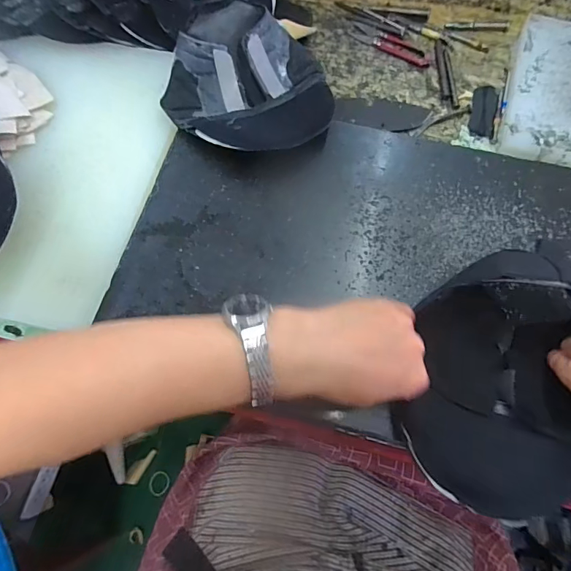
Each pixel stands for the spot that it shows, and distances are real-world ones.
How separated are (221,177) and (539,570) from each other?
115.1 centimetres

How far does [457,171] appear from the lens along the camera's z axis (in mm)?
418

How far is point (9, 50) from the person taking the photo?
0.49 metres

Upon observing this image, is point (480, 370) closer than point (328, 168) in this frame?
Yes

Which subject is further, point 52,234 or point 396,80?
point 396,80

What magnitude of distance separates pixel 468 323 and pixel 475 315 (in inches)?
0.43

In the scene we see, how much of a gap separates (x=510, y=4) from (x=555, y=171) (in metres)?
0.24

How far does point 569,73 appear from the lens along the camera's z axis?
0.46 meters

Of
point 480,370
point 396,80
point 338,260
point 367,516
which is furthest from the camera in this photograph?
point 396,80

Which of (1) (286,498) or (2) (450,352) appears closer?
(2) (450,352)

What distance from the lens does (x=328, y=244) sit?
398 millimetres

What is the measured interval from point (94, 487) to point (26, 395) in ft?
3.54

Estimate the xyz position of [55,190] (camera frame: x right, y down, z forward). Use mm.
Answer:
(-237, -98, 423)

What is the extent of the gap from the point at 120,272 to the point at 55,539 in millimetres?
984

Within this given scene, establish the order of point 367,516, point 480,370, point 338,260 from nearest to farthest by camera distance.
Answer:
point 480,370 < point 338,260 < point 367,516

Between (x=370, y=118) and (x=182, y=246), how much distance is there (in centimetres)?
26.4

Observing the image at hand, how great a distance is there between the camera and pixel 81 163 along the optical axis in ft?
1.44

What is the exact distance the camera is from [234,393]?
0.779ft

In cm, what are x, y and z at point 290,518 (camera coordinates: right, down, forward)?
(0.5, 21.8, 40.9)

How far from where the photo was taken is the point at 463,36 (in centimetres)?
51.1

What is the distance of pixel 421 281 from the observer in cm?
38.5

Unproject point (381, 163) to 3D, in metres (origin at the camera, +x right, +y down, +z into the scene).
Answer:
(0.100, -0.128, 0.423)

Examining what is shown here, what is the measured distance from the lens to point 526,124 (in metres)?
0.44
